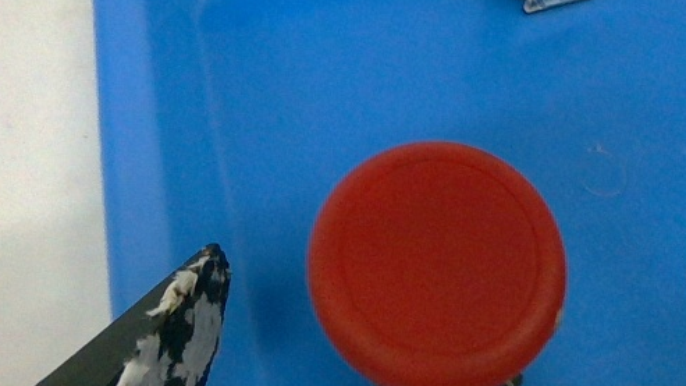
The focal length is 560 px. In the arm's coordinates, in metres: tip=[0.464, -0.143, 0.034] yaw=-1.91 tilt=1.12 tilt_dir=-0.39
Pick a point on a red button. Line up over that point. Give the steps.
Red button: at (439, 269)
Going straight down, the gripper lands at: (464, 262)
Error right in the picture: about -0.007 m
Error up in the picture: about -0.009 m
Picture right, in the arm's axes = (cos(yaw), sin(yaw)) = (cos(-1.91), sin(-1.91)) = (-0.333, -0.943)
Picture up, in the arm's axes = (-sin(yaw), cos(yaw)) = (0.943, -0.333)
Move = error right * picture right + error up * picture up = -0.007 * (-0.333, -0.943) + (-0.009) * (0.943, -0.333) = (-0.006, 0.010) m
Target = tip + move = (0.464, -0.143) + (-0.006, 0.010) = (0.458, -0.133) m
Distance to move = sqrt((-0.006)^2 + 0.010^2) = 0.012 m
Already lined up (within 0.02 m)? 0.012 < 0.02, so yes
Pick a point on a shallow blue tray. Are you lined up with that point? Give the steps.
Shallow blue tray: at (118, 66)
Going straight down, the gripper lands at: (464, 262)
Error right in the picture: about -0.084 m
Error up in the picture: about 0.061 m
Picture right, in the arm's axes = (cos(yaw), sin(yaw)) = (cos(-1.91), sin(-1.91)) = (-0.333, -0.943)
Picture up, in the arm's axes = (-sin(yaw), cos(yaw)) = (0.943, -0.333)
Move = error right * picture right + error up * picture up = -0.084 * (-0.333, -0.943) + 0.061 * (0.943, -0.333) = (0.085, 0.059) m
Target = tip + move = (0.464, -0.143) + (0.085, 0.059) = (0.549, -0.084) m
Distance to move = sqrt(0.085^2 + 0.059^2) = 0.103 m
Lined up (within 0.02 m)? 0.103 >= 0.02, so no
